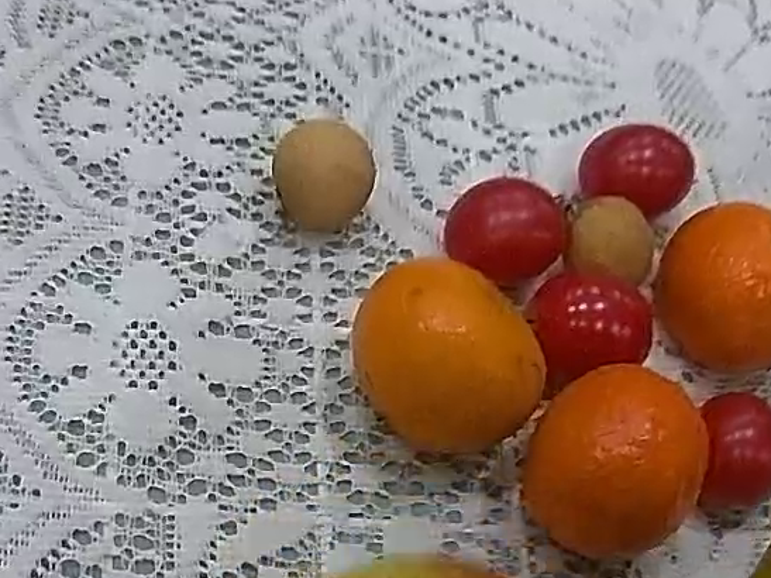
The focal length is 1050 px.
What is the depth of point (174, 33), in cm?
28.7
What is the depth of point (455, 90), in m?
0.312
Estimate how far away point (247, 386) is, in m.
0.240
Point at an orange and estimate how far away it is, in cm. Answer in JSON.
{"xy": [444, 354], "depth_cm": 22.1}
